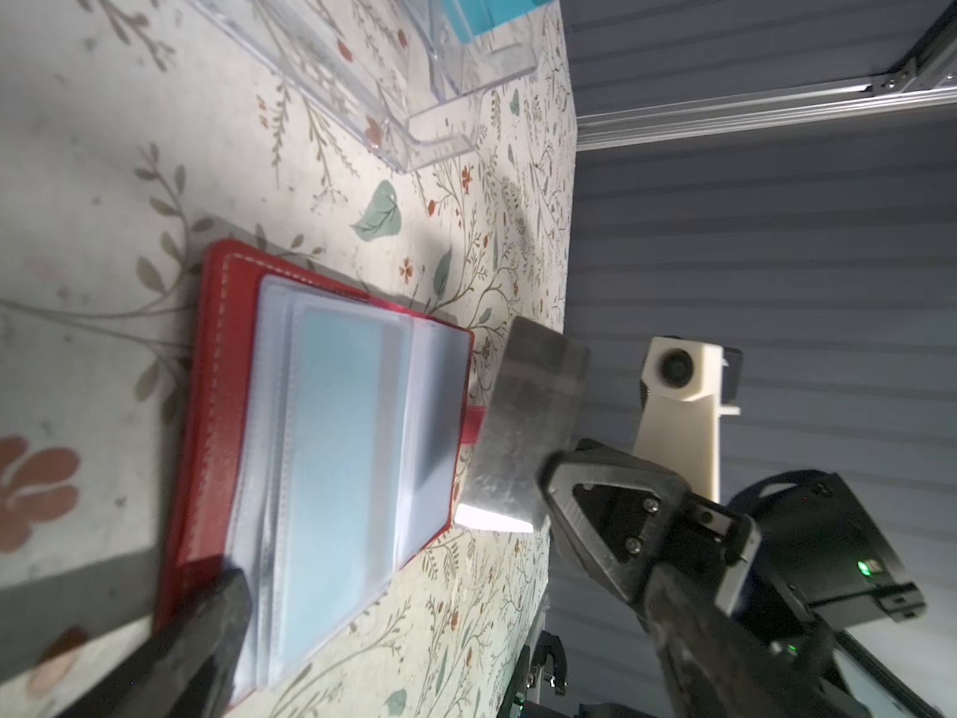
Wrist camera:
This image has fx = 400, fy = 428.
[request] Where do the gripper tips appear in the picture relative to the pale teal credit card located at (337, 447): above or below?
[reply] below
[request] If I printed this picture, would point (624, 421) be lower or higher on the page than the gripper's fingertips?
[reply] higher
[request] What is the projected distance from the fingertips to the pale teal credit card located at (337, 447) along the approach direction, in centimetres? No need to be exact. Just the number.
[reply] 4
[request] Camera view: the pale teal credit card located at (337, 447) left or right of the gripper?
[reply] left
